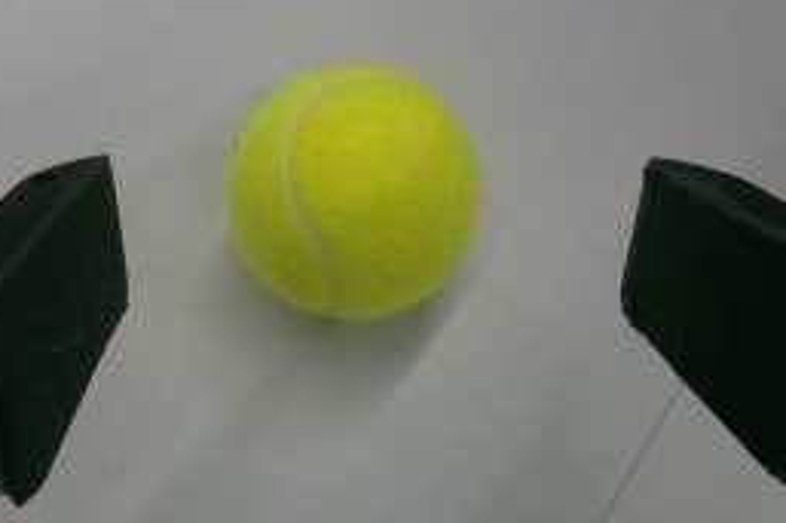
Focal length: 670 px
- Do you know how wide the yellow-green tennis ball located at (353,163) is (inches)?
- 2.4 inches.
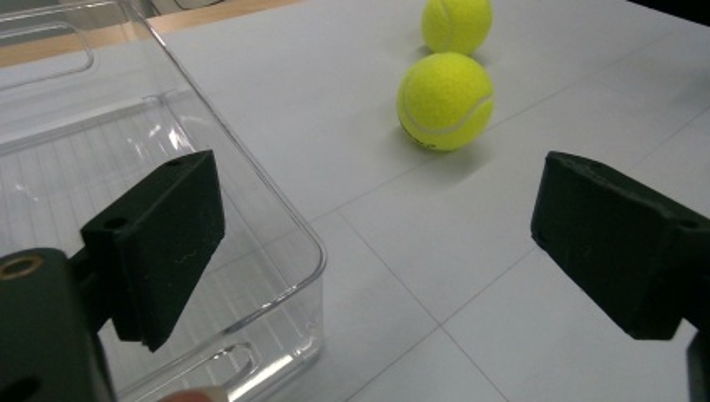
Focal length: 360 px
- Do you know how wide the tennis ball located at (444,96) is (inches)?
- 2.5 inches.
